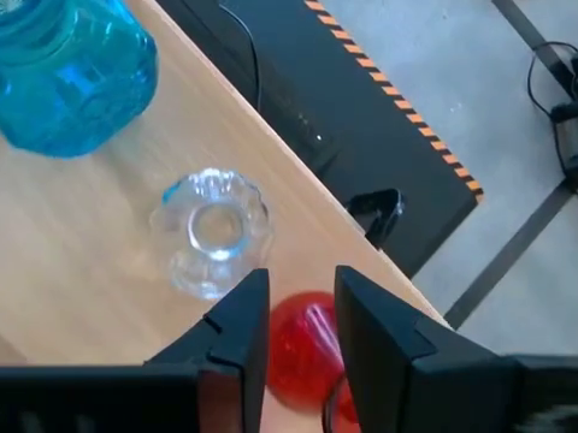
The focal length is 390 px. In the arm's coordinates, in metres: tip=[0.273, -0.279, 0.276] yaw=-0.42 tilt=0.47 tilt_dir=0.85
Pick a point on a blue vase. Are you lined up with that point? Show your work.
Blue vase: at (49, 59)
Spot straight below the gripper: (250, 267)
Gap right in the image ≈ -0.085 m
Gap up in the image ≈ 0.078 m
Image right, in the arm's axes = (cos(yaw), sin(yaw)) = (cos(-0.42), sin(-0.42)) = (0.913, -0.408)
Image up, in the arm's axes = (-sin(yaw), cos(yaw)) = (0.408, 0.913)
Move = gap right * image right + gap up * image up = -0.085 * (0.913, -0.408) + 0.078 * (0.408, 0.913) = (-0.046, 0.106) m
Target = tip + move = (0.273, -0.279) + (-0.046, 0.106) = (0.227, -0.173) m
Length of the move = sqrt((-0.046)^2 + 0.106^2) = 0.116 m
Lined up (within 0.02 m)? 0.116 >= 0.02, so no
